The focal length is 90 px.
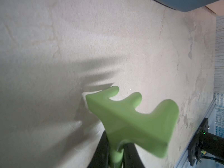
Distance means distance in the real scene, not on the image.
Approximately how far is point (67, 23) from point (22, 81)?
0.171 feet

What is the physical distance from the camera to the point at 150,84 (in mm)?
148

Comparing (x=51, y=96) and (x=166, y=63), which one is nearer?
(x=51, y=96)

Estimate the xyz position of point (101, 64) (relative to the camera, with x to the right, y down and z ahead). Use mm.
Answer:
(-11, -19, 96)

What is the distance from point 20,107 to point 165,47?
0.204 meters

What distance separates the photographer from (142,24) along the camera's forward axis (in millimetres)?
126

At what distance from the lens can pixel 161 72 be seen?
163mm

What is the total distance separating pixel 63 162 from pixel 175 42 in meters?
0.246

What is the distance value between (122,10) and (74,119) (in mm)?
119

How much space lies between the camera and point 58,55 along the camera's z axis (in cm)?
7.6

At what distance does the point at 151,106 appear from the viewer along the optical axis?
155 mm

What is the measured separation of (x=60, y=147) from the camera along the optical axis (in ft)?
0.272

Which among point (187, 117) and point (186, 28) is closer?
point (186, 28)

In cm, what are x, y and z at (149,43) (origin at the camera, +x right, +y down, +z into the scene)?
(5.8, -5.7, 13.8)

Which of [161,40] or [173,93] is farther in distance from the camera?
[173,93]

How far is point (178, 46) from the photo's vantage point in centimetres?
19.3

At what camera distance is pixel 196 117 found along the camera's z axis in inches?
12.18
